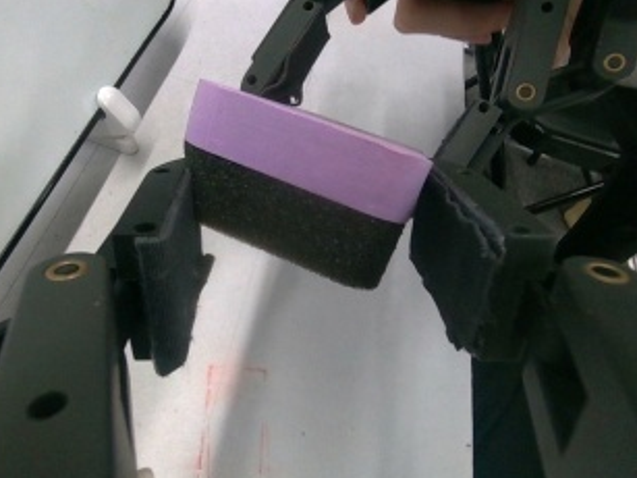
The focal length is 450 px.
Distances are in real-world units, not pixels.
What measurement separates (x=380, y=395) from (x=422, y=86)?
217 mm

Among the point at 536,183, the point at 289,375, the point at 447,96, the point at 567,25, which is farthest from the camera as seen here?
the point at 536,183

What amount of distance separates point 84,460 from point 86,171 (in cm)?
19.3

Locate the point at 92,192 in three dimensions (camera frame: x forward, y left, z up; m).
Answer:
(0.203, 0.106, 0.022)

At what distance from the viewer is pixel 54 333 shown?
0.061 metres

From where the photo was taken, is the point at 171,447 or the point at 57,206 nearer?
the point at 171,447

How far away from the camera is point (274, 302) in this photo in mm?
203

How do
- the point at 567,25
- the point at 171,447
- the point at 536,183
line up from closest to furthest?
the point at 567,25 → the point at 171,447 → the point at 536,183

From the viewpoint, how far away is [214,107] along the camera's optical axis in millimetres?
98

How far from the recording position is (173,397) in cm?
17.0

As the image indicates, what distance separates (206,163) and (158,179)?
1.1 cm

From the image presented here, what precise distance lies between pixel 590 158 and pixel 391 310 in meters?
0.880

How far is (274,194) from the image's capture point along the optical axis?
101 mm

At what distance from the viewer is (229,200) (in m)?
0.105

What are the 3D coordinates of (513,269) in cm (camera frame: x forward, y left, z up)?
(8.2, -3.4, -0.5)

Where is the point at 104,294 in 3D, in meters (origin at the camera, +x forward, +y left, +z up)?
(0.070, 0.035, -0.009)

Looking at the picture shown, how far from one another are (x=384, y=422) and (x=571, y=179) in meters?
1.480

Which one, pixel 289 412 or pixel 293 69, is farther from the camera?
pixel 289 412

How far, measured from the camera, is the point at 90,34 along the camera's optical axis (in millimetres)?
192

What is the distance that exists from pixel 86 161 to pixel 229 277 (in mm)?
92

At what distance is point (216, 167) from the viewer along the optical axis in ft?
0.334

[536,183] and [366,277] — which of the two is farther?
[536,183]

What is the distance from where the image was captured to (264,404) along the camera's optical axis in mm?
179
